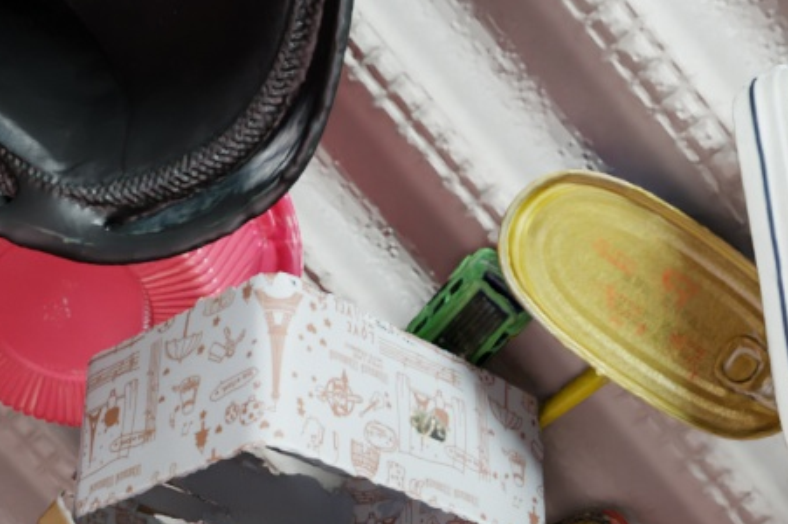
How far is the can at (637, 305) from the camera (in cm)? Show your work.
Endpoints: (501, 273), (757, 273)
Physical size ~ 10.8 cm
Size in the image = 757 - 501 = 256 px
Focal length ~ 1600 px
Depth = focal length * physical size / size in the image = 1600 * 10.8 / 256 = 67.5 cm
